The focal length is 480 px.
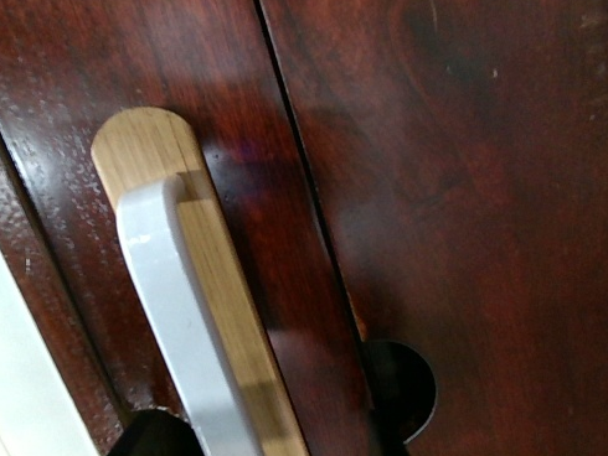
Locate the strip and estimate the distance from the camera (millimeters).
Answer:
(228,319), 145 millimeters

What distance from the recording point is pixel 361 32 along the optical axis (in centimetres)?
13.7

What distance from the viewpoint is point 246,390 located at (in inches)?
5.86

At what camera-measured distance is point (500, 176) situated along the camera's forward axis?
0.485 feet

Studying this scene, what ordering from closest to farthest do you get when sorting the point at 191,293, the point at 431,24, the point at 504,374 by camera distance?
the point at 191,293
the point at 431,24
the point at 504,374

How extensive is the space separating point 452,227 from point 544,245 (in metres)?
0.031

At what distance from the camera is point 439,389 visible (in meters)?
0.160

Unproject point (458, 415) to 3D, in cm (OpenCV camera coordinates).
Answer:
(5.3, 6.5, 16.3)

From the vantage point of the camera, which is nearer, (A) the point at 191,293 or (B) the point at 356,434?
(A) the point at 191,293

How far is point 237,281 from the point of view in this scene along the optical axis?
14.5 cm

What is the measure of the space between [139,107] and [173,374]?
75 mm

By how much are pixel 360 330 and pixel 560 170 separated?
79 mm

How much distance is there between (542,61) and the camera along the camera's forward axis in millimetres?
142

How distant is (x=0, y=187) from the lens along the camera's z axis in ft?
0.459

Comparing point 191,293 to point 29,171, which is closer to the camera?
point 191,293

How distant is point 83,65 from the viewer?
0.443 feet

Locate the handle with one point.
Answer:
[197, 368]

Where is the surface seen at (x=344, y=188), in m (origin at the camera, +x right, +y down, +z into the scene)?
(0.012, -0.012, 0.146)

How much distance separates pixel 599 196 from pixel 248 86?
0.113 metres
